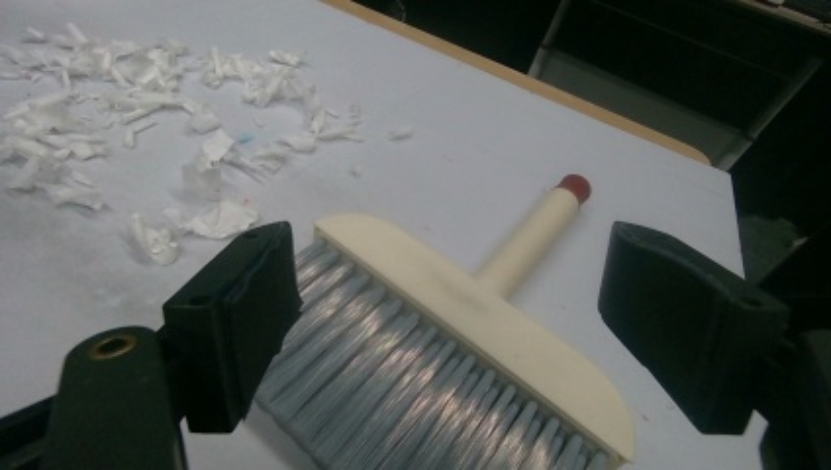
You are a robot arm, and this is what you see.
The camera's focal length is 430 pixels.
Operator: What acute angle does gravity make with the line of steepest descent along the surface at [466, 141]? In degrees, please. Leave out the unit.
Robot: 90
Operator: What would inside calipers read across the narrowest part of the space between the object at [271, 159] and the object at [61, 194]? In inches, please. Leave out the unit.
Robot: 3.2
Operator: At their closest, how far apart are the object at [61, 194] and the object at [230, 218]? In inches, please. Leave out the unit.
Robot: 1.1
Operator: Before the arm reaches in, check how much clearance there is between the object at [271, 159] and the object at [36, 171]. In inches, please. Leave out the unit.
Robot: 3.8
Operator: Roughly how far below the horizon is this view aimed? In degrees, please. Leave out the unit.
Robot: 43
